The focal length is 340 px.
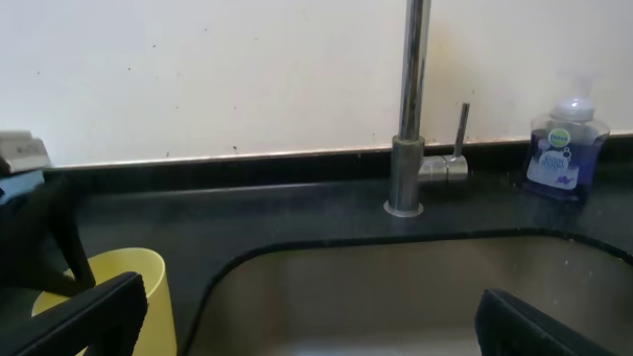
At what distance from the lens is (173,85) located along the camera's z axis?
461 millimetres

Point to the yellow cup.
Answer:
(159, 321)

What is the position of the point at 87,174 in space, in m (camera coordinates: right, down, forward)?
(-0.332, -0.005, 0.486)

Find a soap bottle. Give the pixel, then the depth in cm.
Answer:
[565,149], 41.6 cm

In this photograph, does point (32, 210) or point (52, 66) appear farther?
point (52, 66)

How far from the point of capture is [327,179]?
505 mm

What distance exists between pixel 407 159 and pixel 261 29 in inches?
9.72

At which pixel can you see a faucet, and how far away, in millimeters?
[406,112], 381 millimeters

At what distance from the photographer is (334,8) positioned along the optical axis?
431 mm

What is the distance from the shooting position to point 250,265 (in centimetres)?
35.9

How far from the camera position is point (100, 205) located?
18.67 inches

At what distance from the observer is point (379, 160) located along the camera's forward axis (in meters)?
0.499

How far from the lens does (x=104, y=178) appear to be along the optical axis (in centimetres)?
49.0

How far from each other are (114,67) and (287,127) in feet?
0.800

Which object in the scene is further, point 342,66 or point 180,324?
point 342,66

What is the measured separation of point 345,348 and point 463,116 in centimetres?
31.2

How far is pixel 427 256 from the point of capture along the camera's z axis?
39.1 cm

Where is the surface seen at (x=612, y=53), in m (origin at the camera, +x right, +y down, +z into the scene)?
(0.406, -0.170, 0.474)

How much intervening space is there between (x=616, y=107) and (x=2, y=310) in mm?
785

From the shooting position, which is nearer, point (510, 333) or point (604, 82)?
point (510, 333)
